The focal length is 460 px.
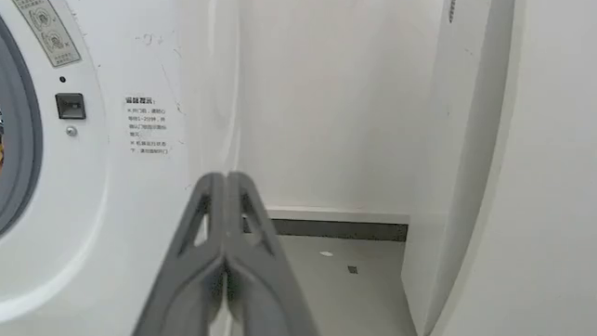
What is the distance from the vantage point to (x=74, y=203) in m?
0.387

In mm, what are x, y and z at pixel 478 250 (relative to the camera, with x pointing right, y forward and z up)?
(208, 583, -96)

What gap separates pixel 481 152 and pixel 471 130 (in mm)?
30

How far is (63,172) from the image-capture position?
14.71 inches

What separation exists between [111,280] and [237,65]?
18.02 inches

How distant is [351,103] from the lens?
0.891 meters

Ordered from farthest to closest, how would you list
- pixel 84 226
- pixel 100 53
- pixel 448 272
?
pixel 448 272 → pixel 84 226 → pixel 100 53

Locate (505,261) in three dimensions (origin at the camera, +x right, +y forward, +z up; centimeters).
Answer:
(24.1, 59.0, -11.0)

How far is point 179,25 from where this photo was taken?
303 mm

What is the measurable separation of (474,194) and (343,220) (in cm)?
43.2

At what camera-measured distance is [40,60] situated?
32.8 centimetres

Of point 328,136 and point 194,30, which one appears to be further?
point 328,136

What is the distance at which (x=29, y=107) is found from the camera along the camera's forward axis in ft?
1.132

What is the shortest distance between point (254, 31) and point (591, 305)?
2.095ft

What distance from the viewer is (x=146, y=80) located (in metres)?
0.317

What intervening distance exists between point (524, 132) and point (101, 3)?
42.7 cm

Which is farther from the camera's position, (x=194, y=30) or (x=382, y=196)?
(x=382, y=196)

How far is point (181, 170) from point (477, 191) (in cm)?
38.8

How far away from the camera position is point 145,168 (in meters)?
0.349

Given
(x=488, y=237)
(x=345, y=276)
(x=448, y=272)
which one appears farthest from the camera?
(x=345, y=276)

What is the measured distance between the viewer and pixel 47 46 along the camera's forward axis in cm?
32.3

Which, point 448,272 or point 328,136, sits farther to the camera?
point 328,136

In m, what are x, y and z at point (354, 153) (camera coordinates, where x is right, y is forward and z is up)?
(0.106, 0.938, 0.030)
